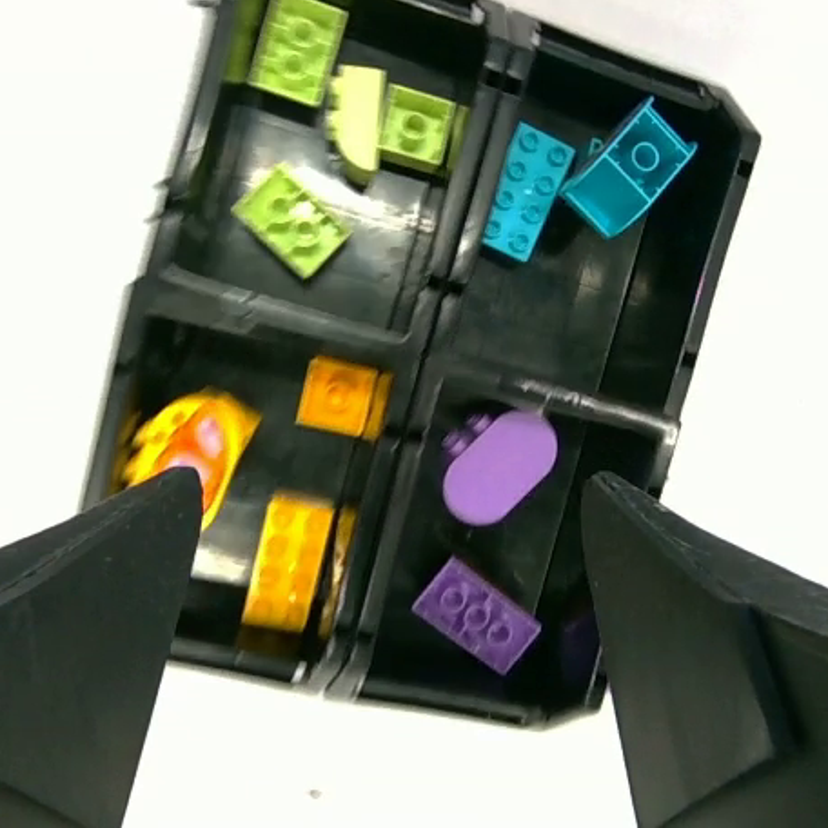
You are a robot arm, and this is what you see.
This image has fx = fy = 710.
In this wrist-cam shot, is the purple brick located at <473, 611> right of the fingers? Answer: Yes.
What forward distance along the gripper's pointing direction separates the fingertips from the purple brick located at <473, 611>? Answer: 6.9cm.
